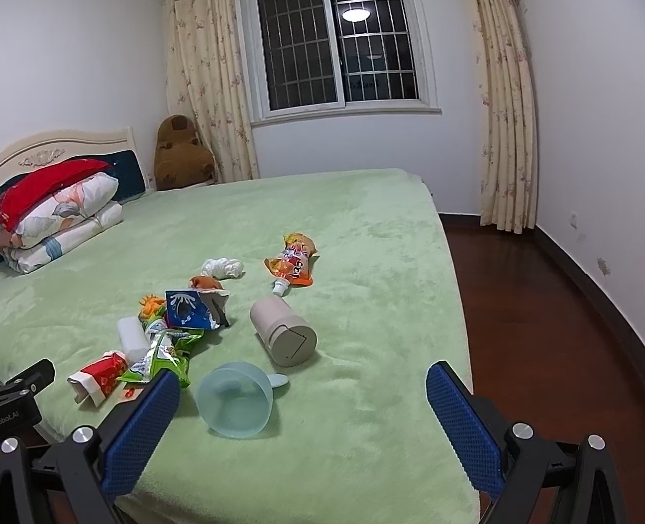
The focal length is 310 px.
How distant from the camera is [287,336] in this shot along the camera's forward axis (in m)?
0.28

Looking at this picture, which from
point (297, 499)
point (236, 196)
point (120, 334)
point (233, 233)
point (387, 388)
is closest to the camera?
point (297, 499)

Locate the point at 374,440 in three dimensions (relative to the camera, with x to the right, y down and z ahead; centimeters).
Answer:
(4.5, 14.5, 21.9)

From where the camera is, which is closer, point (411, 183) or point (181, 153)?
point (411, 183)

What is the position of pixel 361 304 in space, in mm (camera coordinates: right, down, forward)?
(51, 55, 392)

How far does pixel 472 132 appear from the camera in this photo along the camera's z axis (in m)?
1.93

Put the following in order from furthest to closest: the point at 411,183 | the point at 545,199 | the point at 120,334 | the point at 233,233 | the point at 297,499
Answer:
the point at 545,199 → the point at 411,183 → the point at 233,233 → the point at 120,334 → the point at 297,499

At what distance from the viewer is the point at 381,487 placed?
18.1cm

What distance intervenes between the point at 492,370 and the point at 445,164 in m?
1.67

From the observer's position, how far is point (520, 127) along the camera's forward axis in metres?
1.68

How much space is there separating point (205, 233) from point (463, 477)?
0.84 metres

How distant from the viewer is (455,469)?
19.3cm

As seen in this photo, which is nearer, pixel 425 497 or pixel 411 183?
pixel 425 497

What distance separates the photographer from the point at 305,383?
0.887 ft

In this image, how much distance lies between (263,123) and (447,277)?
2329 mm

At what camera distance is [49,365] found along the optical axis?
0.14m

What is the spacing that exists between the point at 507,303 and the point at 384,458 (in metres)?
1.32

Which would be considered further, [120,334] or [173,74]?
[173,74]

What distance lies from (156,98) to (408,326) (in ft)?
9.38

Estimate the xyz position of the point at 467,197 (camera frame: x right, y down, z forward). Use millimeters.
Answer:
(1119, -507, 2141)

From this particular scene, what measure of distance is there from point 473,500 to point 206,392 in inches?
9.59

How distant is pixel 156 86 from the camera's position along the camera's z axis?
2137mm

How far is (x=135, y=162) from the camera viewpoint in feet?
6.49
